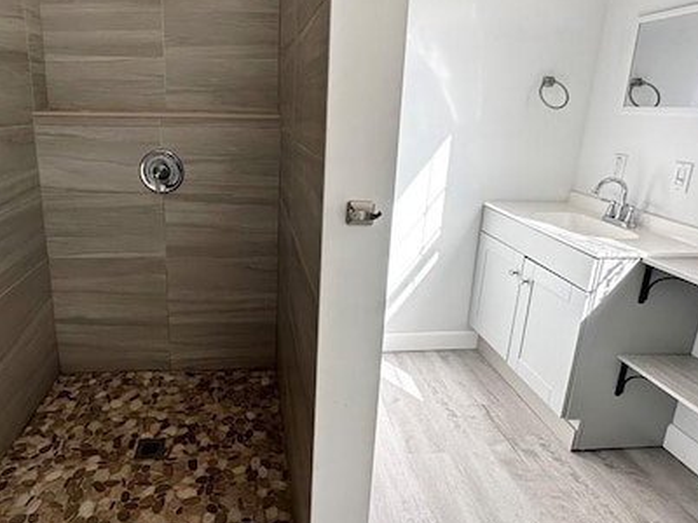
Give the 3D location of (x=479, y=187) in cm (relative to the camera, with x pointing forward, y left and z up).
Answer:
(261, -70, 44)

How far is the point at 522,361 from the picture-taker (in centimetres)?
243

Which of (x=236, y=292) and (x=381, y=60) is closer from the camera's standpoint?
(x=381, y=60)

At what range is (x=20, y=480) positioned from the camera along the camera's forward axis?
56.5 inches

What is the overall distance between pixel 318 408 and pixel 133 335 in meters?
1.35

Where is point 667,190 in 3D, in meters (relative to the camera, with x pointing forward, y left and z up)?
(2.24, -1.40, 0.34)

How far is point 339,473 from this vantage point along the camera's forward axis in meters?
1.10

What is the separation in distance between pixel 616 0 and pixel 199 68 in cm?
212

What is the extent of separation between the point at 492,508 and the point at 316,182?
1.52 m

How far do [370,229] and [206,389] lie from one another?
4.74 feet

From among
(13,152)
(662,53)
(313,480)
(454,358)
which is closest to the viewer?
(313,480)

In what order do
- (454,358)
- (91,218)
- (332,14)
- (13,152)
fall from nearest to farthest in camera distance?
(332,14)
(13,152)
(91,218)
(454,358)

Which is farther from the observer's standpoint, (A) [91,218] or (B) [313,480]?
(A) [91,218]

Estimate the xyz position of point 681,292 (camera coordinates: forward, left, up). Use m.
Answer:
(2.11, -1.33, -0.10)

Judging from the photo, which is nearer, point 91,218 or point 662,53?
point 91,218

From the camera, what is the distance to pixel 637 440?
2302 mm

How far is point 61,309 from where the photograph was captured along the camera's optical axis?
1865 millimetres

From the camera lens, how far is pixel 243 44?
182 centimetres

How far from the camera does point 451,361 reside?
2.79 metres

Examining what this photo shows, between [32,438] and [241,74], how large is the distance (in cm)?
170

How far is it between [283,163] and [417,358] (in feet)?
5.14

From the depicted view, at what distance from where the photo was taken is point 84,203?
173 cm

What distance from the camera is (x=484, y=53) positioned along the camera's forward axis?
2369mm
